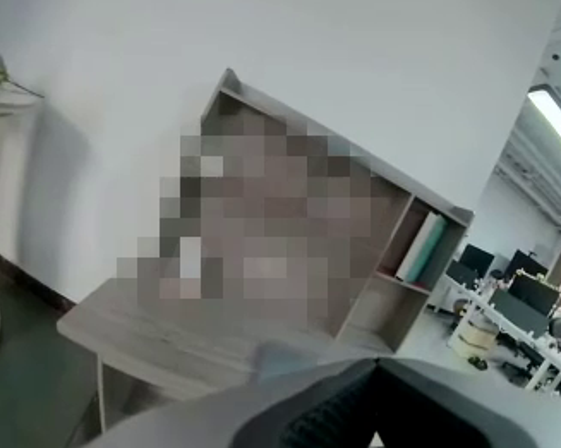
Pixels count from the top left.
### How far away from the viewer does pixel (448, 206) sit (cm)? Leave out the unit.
81.2

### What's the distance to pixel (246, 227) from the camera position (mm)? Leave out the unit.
872

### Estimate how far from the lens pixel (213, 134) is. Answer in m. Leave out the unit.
0.791

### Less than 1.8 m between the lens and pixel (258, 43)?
yes

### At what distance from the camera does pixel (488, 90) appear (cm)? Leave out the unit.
71.2

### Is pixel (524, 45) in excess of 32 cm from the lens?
yes

